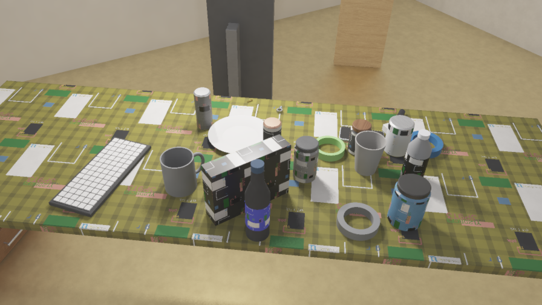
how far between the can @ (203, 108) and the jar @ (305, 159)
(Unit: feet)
about 1.3 ft
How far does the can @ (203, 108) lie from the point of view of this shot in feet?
about 4.6 ft
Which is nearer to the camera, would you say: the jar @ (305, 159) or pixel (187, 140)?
the jar @ (305, 159)
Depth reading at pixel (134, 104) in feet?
about 5.1 ft
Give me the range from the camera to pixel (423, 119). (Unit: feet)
about 5.0 ft
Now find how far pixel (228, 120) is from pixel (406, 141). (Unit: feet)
about 1.9 ft
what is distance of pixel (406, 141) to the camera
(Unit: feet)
about 4.4 ft
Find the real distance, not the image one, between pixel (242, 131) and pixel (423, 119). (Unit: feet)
about 2.0 ft
